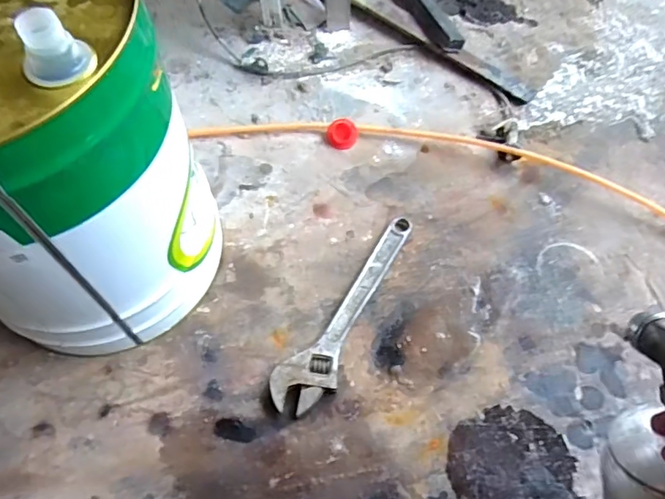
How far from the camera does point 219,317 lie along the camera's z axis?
2.030ft

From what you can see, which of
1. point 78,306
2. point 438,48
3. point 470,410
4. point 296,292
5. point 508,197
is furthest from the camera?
point 438,48

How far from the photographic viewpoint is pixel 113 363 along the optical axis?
0.585m

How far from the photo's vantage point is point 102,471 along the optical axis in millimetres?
535

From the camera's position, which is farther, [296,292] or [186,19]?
[186,19]

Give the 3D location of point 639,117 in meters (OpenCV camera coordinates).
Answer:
(0.470, -0.202, 0.791)

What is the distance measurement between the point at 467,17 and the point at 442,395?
649 mm

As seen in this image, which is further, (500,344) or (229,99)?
(229,99)

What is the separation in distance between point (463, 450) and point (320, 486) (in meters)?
0.156

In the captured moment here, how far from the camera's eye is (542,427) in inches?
22.11

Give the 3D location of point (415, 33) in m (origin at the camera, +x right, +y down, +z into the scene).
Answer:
(0.136, -0.352, 0.844)

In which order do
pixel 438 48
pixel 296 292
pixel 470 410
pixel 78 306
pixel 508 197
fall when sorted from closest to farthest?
1. pixel 78 306
2. pixel 470 410
3. pixel 296 292
4. pixel 508 197
5. pixel 438 48

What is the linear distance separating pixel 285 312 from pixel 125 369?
0.626 ft

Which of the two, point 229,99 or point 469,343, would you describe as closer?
point 469,343

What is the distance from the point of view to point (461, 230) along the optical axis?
0.684 meters

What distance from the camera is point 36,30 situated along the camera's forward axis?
33.3 cm

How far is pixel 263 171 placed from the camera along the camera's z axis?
28.41 inches

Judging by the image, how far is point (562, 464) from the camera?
0.546 meters

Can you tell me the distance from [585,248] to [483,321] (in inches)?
7.16

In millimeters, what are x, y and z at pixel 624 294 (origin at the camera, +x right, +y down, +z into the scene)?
(361, 56, 640)

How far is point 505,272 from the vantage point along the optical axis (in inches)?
25.79

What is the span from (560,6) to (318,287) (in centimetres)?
68.4

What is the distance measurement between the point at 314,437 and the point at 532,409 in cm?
24.2
